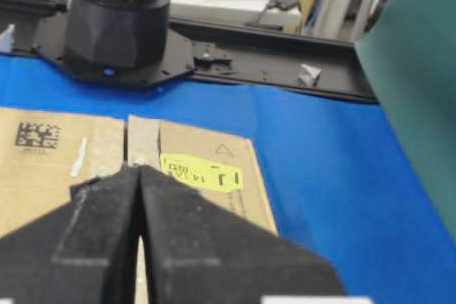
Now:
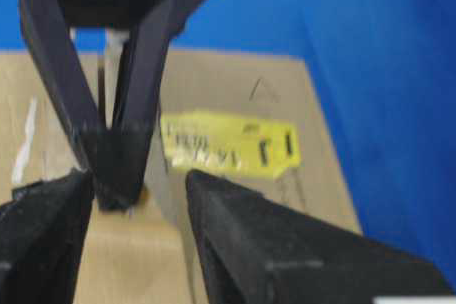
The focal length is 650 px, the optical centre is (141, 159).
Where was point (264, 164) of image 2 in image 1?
[221, 185]
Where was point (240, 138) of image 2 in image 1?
[207, 171]
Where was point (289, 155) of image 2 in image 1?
[236, 183]
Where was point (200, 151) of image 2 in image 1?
[183, 173]
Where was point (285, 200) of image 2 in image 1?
[231, 203]
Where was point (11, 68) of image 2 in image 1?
[71, 121]
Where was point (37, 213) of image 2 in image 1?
on the gripper
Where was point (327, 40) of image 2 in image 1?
[276, 154]
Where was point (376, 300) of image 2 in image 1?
on the gripper
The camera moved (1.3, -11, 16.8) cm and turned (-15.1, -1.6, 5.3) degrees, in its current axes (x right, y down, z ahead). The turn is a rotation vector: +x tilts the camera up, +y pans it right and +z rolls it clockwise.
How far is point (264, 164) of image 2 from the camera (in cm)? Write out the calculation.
Same point in image 1: (221, 185)
Lens distortion: small
With the camera's turn undone = (221, 185) rotated by (15.1, 1.6, -5.3) degrees = (236, 2)
Shift in y = 2 − 164 = -162 px
Pixels from centre = 2 − 159 = -157 px
Depth = (focal length × move down − pixels from centre × move ahead) / shift = (650 × (-11) − (-157) × 16.8) / (-162) = (-7150 − (-2637.6)) / (-162) = -4512.4 / (-162) = 27.9 cm
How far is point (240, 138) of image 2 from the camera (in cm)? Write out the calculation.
Same point in image 1: (207, 171)
Lens distortion: small
With the camera's turn undone = (207, 171) rotated by (15.1, 1.6, -5.3) degrees = (221, -11)
Shift in y = -11 − 138 = -149 px
Pixels from centre = -11 − 159 = -170 px
Depth = (focal length × move down − pixels from centre × move ahead) / shift = (650 × (-11) − (-170) × 16.8) / (-149) = (-7150 − (-2856)) / (-149) = -4294 / (-149) = 28.8 cm
